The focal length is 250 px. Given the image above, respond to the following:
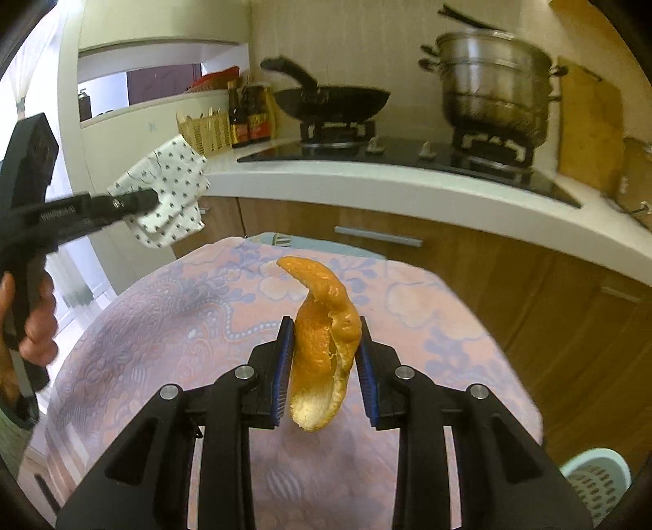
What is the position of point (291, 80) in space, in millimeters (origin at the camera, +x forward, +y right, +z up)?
(798, -133, 732)

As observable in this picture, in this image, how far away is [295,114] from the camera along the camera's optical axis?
55.3 centimetres

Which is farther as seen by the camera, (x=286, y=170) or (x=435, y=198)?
(x=286, y=170)

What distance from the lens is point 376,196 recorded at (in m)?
0.346

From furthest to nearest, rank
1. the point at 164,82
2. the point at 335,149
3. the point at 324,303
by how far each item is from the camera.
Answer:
the point at 164,82
the point at 335,149
the point at 324,303

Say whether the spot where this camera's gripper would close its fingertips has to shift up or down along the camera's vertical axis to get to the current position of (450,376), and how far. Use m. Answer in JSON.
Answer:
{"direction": "down", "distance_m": 0.065}

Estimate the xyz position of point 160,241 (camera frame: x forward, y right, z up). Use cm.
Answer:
(18.2, -14.2, 2.0)

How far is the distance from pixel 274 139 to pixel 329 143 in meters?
0.479

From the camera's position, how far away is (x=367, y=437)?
16.0 cm

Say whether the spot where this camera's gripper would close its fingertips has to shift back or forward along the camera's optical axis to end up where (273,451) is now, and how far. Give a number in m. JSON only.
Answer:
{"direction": "forward", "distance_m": 0.025}

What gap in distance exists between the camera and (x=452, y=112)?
1.408 ft

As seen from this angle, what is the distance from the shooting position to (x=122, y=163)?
498mm

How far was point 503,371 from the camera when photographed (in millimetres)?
182

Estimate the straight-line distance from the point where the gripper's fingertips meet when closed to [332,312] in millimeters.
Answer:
40

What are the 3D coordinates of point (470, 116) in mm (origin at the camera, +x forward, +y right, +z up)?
(392, 303, 310)

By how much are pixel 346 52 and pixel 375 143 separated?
590 mm

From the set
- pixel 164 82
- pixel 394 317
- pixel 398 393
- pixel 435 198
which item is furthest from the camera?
pixel 164 82

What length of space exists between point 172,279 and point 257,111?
0.774 meters

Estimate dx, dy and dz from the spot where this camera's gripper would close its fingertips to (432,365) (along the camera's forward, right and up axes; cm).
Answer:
(7.6, 9.9, -5.7)

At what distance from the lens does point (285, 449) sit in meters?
0.156

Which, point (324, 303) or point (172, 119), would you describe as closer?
point (324, 303)

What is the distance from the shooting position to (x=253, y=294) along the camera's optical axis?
0.998 ft

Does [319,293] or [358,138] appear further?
[358,138]

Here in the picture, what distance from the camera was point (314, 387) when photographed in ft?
0.339

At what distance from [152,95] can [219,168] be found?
123.5 cm

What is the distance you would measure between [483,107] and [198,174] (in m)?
0.517

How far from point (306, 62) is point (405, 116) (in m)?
0.440
